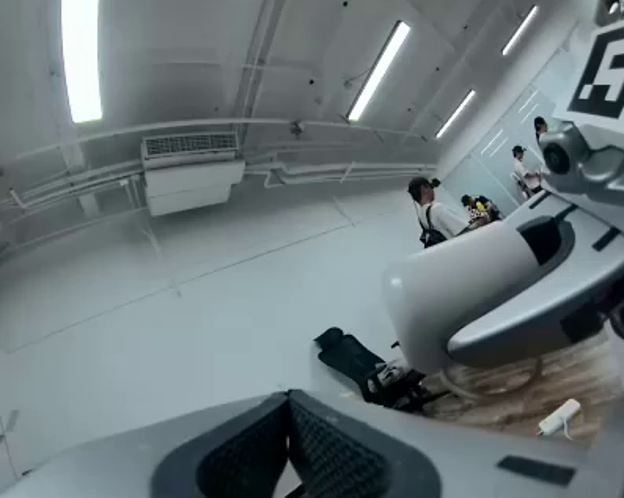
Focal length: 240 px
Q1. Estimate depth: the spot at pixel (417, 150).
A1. Roughly 529.7 cm.

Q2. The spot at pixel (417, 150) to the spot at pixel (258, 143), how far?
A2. Roughly 407.7 cm.

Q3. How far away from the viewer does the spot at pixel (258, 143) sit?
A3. The camera is 285.0 cm from the spot at pixel (258, 143).

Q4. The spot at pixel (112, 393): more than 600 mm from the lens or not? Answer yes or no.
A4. yes

